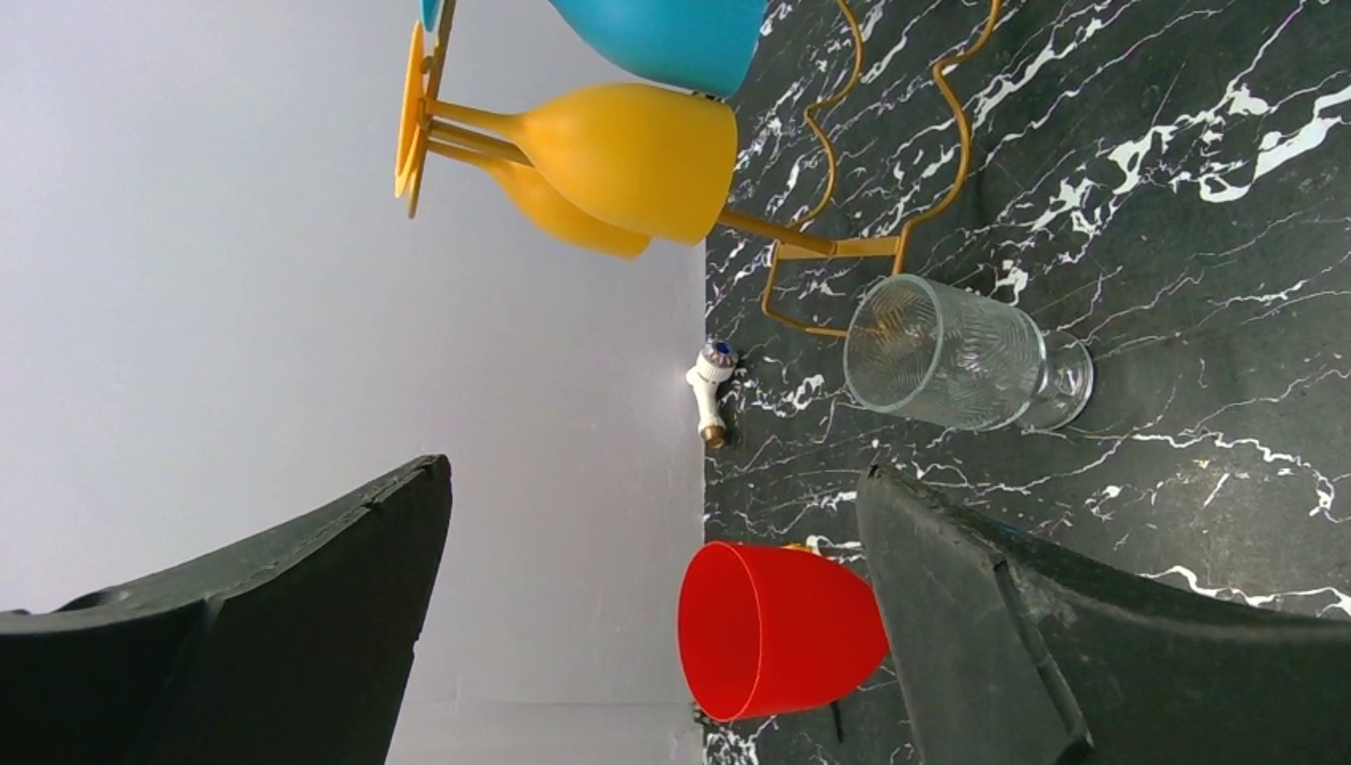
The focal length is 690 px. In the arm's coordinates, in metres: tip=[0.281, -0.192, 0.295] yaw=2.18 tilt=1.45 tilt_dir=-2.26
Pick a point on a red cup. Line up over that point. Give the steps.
Red cup: pixel (781, 620)
Spot straight below the gripper: (1316, 559)
Gap right in the picture ≈ -0.135 m
Gap up in the picture ≈ -0.018 m
Picture right, in the arm's axes = (cos(yaw), sin(yaw)) = (cos(2.18), sin(2.18)) = (-0.572, 0.820)
Picture up, in the arm's axes = (-sin(yaw), cos(yaw)) = (-0.820, -0.572)
Move = gap right × picture right + gap up × picture up = -0.135 × (-0.572, 0.820) + (-0.018) × (-0.820, -0.572) = (0.092, -0.100) m
Target = tip + move = (0.281, -0.192) + (0.092, -0.100) = (0.373, -0.292) m
Distance to move = √(0.092² + (-0.100)²) = 0.136 m
Lined up before the move (within 0.02 m)? 0.136 ≥ 0.02, so no
